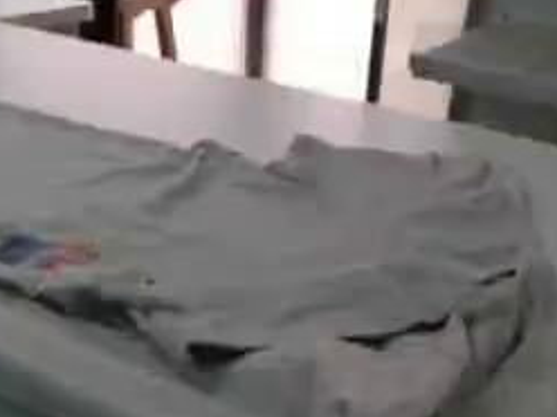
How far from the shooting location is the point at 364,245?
42.0 cm

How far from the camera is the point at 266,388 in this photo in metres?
0.269

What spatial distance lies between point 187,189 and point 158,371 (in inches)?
7.99

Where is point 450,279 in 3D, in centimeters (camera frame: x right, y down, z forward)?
(8.4, 3.5, 35.7)

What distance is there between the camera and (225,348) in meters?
0.295

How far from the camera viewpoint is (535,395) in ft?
1.011

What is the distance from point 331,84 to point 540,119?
0.689m

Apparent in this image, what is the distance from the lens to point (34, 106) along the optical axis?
2.168 feet

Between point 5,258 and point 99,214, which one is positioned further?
point 99,214

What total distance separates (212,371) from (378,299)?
0.092m

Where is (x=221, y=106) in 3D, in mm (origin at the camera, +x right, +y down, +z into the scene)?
(-51, -90, 694)

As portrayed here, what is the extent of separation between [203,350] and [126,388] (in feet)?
0.123

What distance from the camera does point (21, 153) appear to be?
53.9cm

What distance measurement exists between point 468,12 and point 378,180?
111.3cm

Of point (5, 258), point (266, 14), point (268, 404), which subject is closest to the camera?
point (268, 404)

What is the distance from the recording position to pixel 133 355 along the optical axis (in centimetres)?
31.1

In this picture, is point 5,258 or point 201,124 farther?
point 201,124

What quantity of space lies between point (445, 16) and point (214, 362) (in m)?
1.217

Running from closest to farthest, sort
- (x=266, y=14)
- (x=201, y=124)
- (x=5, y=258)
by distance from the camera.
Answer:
(x=5, y=258), (x=201, y=124), (x=266, y=14)

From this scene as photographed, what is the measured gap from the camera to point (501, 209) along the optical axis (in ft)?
1.531

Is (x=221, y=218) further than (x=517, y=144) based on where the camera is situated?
No

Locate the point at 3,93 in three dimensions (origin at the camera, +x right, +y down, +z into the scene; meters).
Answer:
(-0.246, -0.101, 0.699)

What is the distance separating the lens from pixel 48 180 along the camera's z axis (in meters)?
0.497
